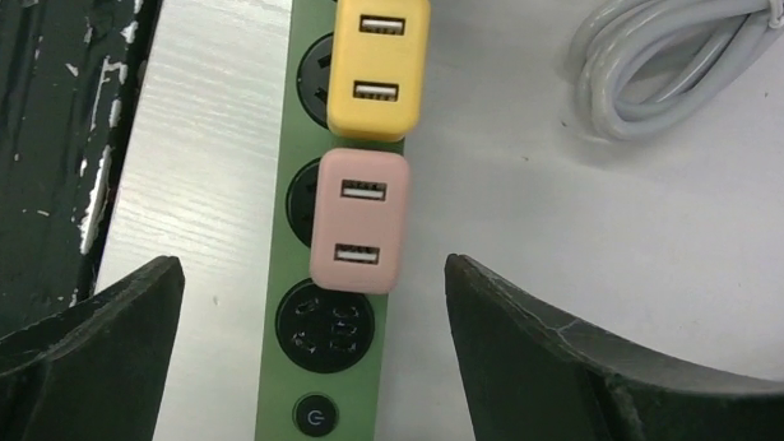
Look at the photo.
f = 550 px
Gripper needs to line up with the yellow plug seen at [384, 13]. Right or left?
Right
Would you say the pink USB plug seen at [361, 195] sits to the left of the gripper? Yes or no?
No
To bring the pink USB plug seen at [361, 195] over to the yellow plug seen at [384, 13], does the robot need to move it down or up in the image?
Up
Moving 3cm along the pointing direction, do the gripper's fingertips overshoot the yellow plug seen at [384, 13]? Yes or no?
No
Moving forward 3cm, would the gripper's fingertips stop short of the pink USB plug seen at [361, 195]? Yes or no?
No
